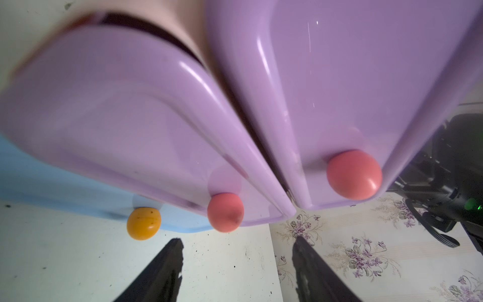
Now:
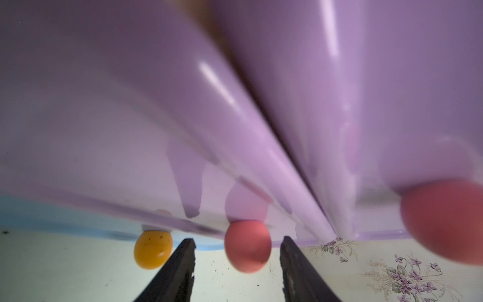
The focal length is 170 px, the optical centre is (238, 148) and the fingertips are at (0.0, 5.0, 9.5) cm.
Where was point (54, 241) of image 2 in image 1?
[51, 216]
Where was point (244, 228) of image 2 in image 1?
[223, 199]
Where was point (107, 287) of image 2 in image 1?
[99, 259]
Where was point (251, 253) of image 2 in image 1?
[228, 215]
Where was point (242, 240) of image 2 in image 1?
[222, 207]
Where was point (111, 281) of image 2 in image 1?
[103, 254]
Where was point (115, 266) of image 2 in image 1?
[107, 241]
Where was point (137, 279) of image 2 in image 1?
[127, 253]
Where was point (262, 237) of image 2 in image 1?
[237, 205]
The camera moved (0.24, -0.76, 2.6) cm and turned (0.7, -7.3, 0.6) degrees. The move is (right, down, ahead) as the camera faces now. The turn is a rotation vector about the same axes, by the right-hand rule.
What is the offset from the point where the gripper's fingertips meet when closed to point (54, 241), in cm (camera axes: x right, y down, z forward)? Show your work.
Same point in image 1: (51, 216)
Lens distortion: small
Without the rotation = (51, 216) rotated by (-0.7, 7.3, -0.6) degrees = (93, 212)
Parallax in x = 93 - 54 = 39 px
Pixels from centre = 93 - 238 = -145 px
Depth = (focal length * move right - pixels from centre * move ahead) / parallax = (170 * 0.24 - (-145) * 2.6) / 39 = (40.8 - (-377)) / 39 = 417.8 / 39 = 10.7 cm
Right of the camera ≈ -11.6 cm
Down from the camera ≈ 5.5 cm
Offset = (right, down, depth) - fingertips = (-11.6, 5.5, 10.7) - (0.0, 5.0, 9.5) = (-11.6, 0.5, 1.2) cm
Between the fingers? no
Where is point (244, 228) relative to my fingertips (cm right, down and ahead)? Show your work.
Same point in image 1: (223, 199)
Lens distortion: small
Without the rotation = (223, 199) rotated by (-0.7, 7.3, -0.6) degrees = (245, 201)
Parallax in y = 201 - 228 = -27 px
Pixels from centre = 201 - 148 = 53 px
Depth = (focal length * move down - pixels from centre * move ahead) / parallax = (170 * (-0.76) - 53 * 2.6) / (-27) = (-129.2 - 137.8) / (-27) = -267 / (-27) = 9.9 cm
Right of the camera ≈ 0.4 cm
Down from the camera ≈ 4.4 cm
Offset = (right, down, depth) - fingertips = (0.4, 4.4, 9.9) - (0.0, 5.0, 9.5) = (0.4, -0.6, 0.4) cm
Between the fingers? maybe
